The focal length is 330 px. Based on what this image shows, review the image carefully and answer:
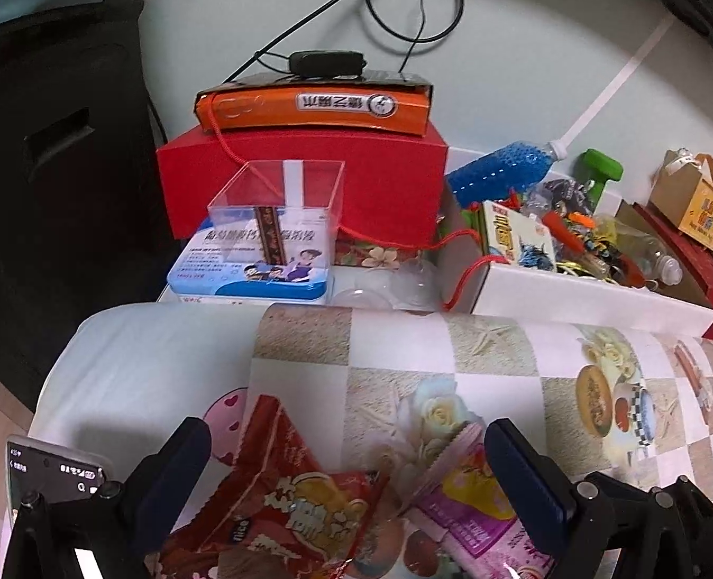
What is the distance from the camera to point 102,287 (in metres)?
0.25

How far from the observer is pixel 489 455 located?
0.316 ft

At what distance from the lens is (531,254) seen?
32.0 centimetres

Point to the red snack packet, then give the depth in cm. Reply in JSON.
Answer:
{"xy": [289, 509], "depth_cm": 9.1}

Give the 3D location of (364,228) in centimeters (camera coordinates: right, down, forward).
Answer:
(0.9, -6.3, 33.4)

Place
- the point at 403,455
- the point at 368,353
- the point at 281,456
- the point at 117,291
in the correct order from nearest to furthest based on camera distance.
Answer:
1. the point at 281,456
2. the point at 403,455
3. the point at 368,353
4. the point at 117,291

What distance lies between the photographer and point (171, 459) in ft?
0.23

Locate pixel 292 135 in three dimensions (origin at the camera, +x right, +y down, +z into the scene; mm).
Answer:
(-58, -148, 281)

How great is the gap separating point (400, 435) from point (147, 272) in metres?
0.31

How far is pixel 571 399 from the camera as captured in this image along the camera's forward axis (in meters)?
0.17

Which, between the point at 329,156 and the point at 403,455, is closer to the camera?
the point at 403,455

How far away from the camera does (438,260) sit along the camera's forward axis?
0.36 m

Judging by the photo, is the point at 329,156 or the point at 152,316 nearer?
the point at 152,316

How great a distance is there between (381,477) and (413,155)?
10.61 inches

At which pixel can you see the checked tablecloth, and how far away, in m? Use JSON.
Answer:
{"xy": [494, 383], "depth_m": 0.177}

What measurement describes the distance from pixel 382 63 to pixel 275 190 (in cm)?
26.8

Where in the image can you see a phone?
(56, 475)

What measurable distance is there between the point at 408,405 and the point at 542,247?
27.2cm

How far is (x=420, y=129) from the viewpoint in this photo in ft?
0.94

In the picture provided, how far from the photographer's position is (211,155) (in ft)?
0.96
